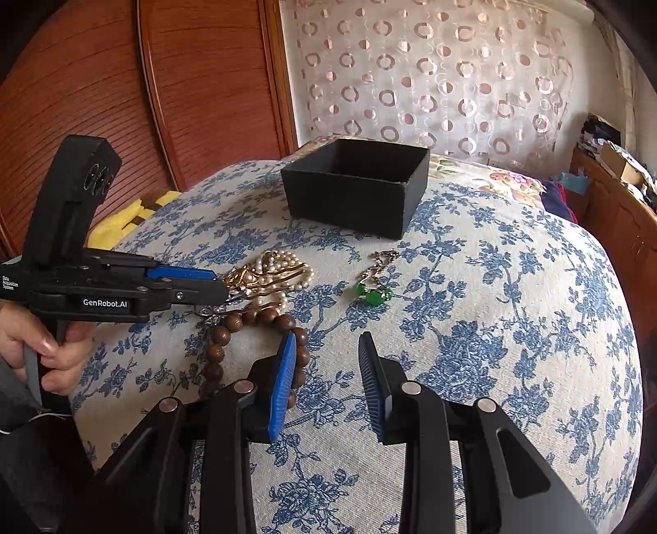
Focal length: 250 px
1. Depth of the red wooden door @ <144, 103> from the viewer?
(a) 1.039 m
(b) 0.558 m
(b)
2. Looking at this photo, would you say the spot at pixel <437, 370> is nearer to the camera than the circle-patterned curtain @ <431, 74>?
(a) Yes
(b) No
(a)
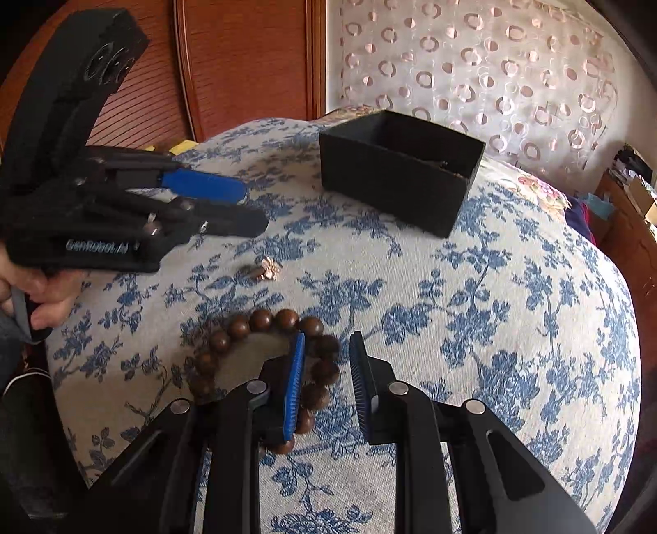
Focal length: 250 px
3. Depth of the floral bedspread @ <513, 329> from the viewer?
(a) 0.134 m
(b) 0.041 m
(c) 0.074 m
(a)
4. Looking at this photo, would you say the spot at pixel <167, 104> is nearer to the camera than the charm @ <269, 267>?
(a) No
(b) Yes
(a)
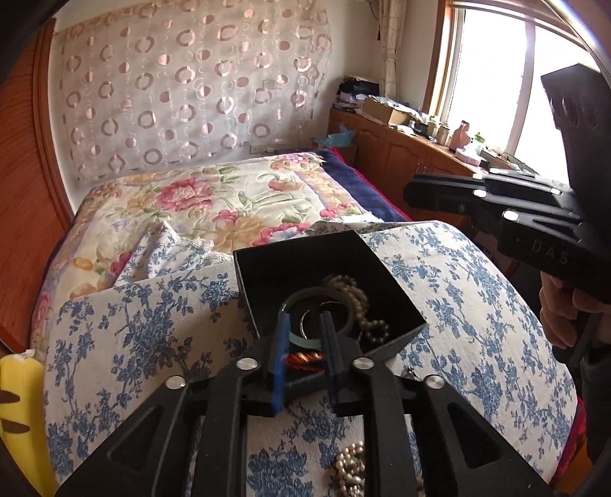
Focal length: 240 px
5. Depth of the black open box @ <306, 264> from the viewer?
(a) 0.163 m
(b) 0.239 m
(b)
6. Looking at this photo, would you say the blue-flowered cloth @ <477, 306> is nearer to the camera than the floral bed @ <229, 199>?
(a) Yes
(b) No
(a)
